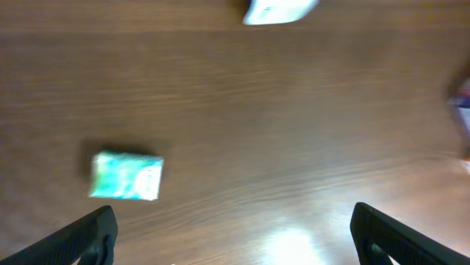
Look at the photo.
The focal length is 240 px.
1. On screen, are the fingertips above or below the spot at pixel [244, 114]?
In the picture, the fingertips are below the spot at pixel [244, 114].
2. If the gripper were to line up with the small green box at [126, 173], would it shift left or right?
The small green box at [126, 173] is positioned to the gripper's left.
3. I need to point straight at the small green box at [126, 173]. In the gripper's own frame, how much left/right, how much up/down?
To center the small green box at [126, 173] on the tool axis, the gripper moves 13.1 centimetres to the left and 9.7 centimetres down.
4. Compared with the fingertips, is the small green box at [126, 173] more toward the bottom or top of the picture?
The small green box at [126, 173] is nearer the top of the picture than the fingertips.
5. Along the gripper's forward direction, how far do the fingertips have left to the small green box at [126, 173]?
The remaining forward travel before the fingers are even with the small green box at [126, 173] is 16.4 centimetres.
